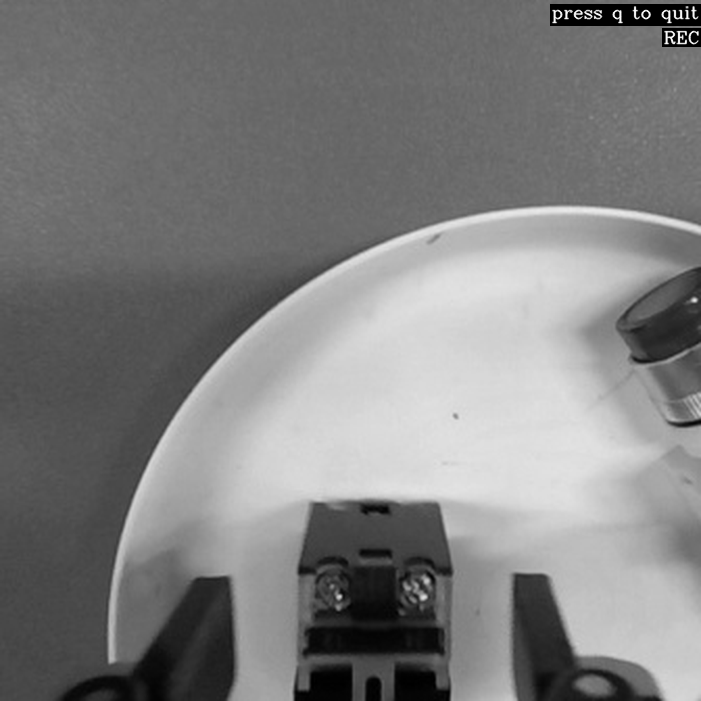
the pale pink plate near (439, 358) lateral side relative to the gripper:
right
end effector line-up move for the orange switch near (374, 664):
right: 0.1 cm, down: 0.2 cm
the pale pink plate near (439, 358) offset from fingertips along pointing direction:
1.6 cm
